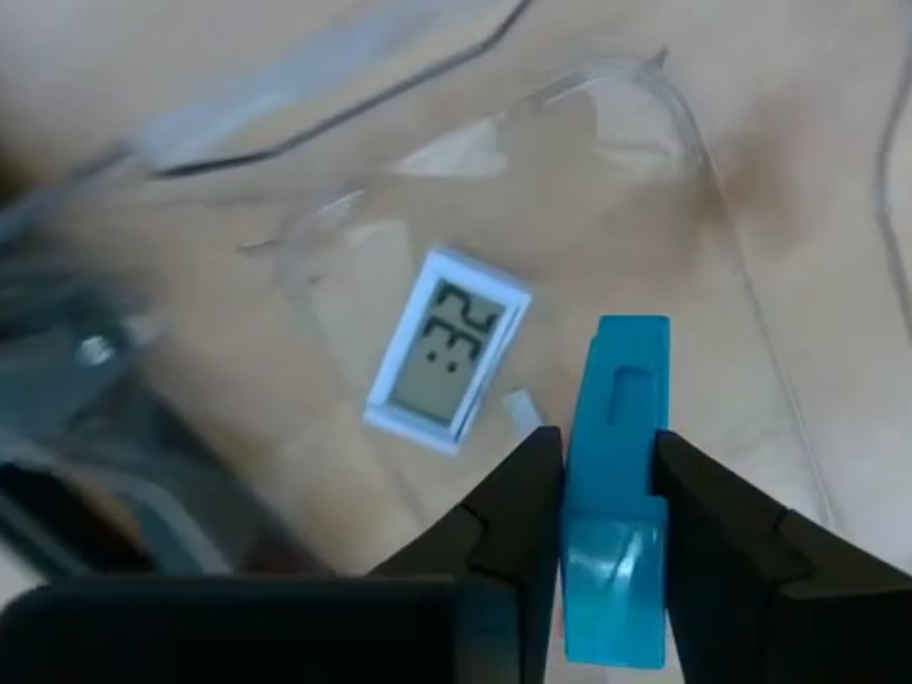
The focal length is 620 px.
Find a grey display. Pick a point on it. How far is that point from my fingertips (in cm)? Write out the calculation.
Where the fingertips would meet: pixel (600, 455), depth ≈ 11.0 cm
Grey display: pixel (447, 350), depth ≈ 20.1 cm
Forward = object depth − fingertip depth = 20.1 − 11.0 = 9.1 cm
Right of the fingertips ≈ -4.1 cm
Down from the fingertips ≈ -1.8 cm
Distance = √(forward² + right² + down²) = √(9.1² + (-4.1)² + (-1.8)²) = 10.1 cm
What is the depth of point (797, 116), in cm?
19.4
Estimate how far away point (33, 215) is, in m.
0.20
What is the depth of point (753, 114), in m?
0.19
